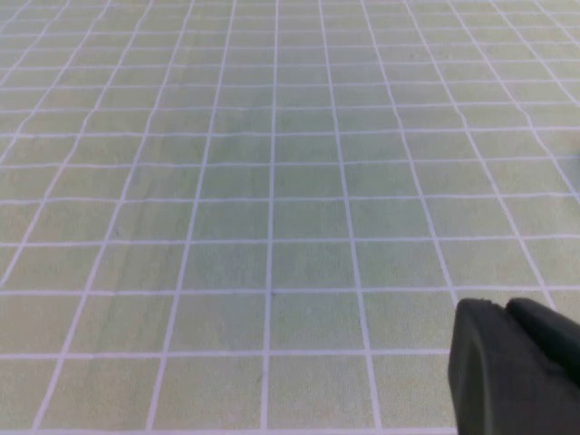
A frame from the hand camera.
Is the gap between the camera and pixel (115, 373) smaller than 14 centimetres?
no

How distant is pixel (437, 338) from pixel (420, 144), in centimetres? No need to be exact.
19 centimetres

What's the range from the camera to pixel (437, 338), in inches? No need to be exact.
11 inches

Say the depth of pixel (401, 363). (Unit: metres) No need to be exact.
0.27 metres

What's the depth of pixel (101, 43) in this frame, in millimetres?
590 millimetres

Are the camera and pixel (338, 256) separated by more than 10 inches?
yes

